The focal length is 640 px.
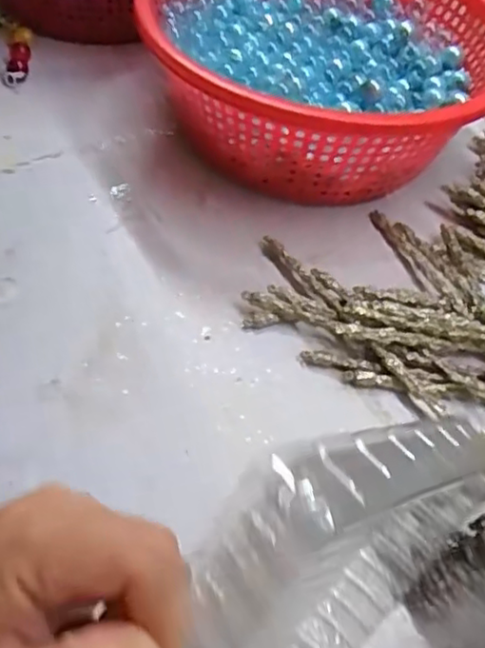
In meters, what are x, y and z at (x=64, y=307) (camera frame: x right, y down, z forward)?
(-0.144, -0.013, 0.514)

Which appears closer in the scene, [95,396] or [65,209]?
[95,396]

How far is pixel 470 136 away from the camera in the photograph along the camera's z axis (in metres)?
0.701

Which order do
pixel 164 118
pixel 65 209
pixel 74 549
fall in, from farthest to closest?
pixel 164 118 > pixel 65 209 > pixel 74 549

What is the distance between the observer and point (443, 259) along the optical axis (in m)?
0.585

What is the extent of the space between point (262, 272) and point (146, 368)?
0.141 meters

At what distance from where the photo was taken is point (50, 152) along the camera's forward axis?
0.623 m

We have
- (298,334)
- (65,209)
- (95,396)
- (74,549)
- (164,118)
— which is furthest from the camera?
(164,118)

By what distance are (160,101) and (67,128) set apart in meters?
0.109

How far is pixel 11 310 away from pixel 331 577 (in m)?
0.319

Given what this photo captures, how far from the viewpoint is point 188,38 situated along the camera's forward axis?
0.604 m

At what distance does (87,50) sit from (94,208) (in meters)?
0.285

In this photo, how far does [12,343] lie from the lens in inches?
19.17

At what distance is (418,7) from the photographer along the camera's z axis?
2.270ft

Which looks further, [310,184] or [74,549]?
[310,184]

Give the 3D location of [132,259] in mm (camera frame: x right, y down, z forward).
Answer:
(-97, -57, 561)

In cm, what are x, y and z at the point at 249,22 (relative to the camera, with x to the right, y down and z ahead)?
(0.8, -31.5, 65.5)

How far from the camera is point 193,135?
61.7 centimetres

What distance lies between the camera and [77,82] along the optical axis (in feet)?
2.325

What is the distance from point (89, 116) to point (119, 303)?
24.8 centimetres

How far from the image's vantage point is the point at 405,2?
694 millimetres

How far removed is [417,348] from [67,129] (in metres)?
0.404

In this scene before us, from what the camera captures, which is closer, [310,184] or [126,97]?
[310,184]
